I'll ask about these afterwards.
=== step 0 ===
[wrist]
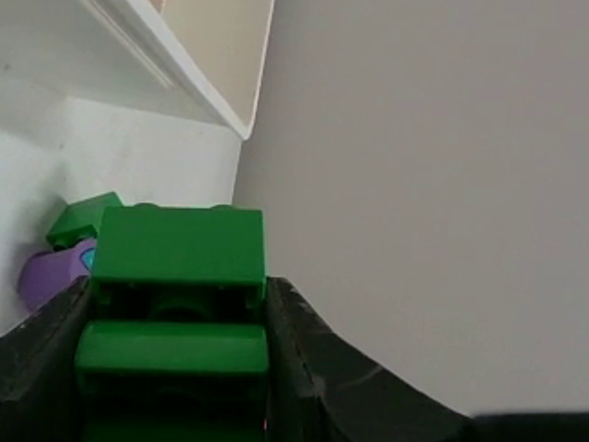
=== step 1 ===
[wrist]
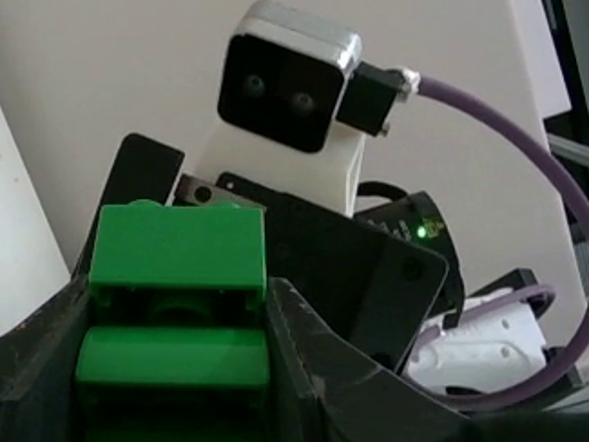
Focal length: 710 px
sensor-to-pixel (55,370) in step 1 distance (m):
0.097
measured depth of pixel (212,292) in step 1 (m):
0.133
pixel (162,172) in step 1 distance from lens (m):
0.232
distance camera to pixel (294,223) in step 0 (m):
0.818
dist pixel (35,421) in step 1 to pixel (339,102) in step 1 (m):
0.179
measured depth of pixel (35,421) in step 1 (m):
0.085
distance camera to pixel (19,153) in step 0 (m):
0.307
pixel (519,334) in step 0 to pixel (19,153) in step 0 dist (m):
0.626
